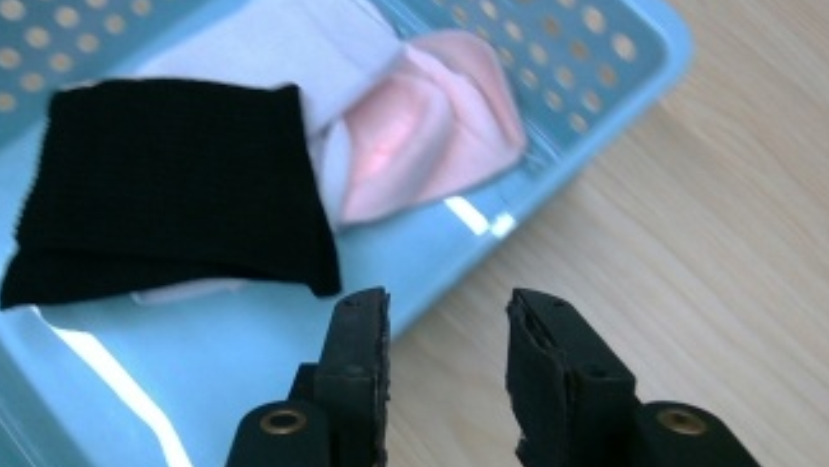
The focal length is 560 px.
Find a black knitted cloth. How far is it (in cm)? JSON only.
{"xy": [172, 200], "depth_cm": 21.2}
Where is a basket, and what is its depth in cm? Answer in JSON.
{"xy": [26, 407], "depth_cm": 23.2}
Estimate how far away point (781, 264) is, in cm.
24.9
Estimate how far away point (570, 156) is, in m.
0.169
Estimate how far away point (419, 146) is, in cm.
23.3
